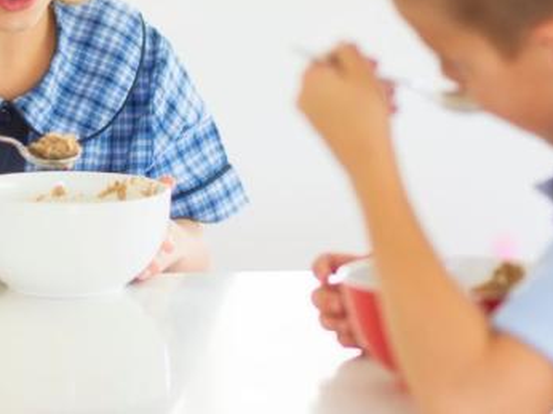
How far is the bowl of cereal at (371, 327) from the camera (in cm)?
154.6
